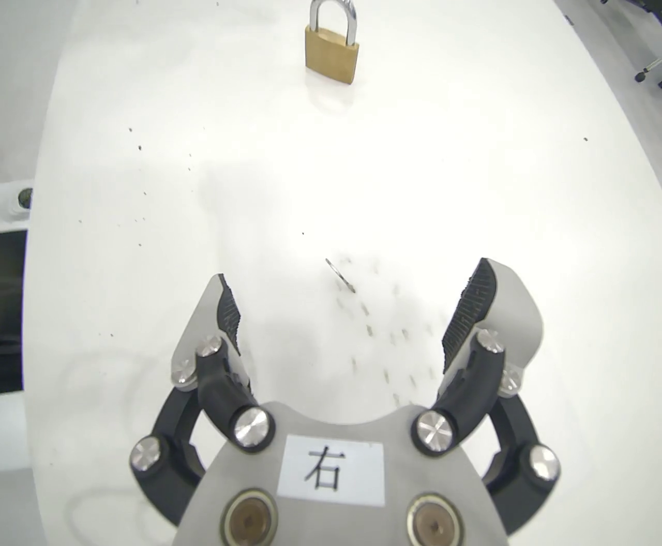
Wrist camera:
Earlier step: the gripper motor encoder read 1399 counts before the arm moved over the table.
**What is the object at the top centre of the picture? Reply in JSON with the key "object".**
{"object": "padlock"}

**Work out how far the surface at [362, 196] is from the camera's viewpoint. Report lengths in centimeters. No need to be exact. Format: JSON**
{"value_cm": 19}

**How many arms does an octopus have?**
Eight arms

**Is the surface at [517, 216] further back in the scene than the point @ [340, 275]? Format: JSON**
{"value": true}

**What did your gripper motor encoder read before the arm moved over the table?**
1399 counts

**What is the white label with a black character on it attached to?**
The white label is on the body of your gripper.

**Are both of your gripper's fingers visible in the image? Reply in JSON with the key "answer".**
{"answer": "yes"}

